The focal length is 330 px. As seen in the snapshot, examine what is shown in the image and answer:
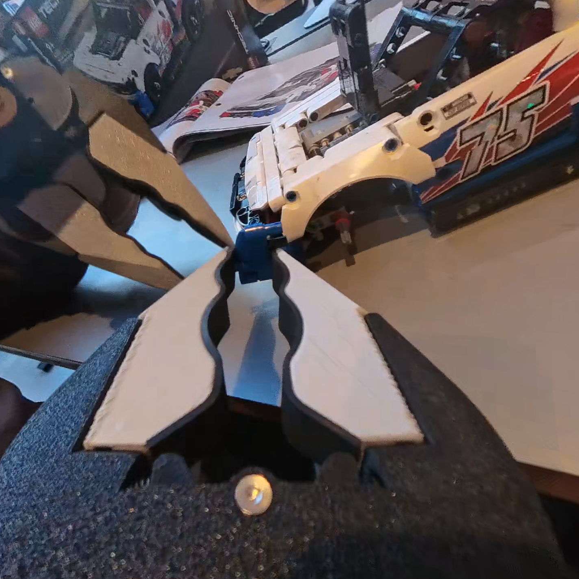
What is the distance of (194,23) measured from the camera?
1.551 feet

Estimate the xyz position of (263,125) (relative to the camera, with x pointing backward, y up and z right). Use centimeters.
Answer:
(-33.6, 17.1, -3.0)

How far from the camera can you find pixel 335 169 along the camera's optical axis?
0.152 meters

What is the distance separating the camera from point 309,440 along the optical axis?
73mm

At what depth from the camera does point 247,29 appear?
496mm

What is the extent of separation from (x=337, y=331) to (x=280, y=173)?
4.61 inches

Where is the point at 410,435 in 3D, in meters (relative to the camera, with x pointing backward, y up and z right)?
(-0.068, -0.029, 0.023)

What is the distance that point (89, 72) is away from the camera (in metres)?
0.590

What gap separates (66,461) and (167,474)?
1.9 cm

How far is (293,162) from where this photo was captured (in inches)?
7.01

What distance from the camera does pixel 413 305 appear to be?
0.148 metres

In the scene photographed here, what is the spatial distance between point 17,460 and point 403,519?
6.7cm

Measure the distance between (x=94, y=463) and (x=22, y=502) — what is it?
11mm

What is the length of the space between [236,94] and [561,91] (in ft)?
1.365

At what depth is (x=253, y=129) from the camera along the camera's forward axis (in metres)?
0.343

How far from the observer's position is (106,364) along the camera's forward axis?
0.075m

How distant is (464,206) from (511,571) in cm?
14.0

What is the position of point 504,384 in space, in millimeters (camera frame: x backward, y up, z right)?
(-116, -31, 69)
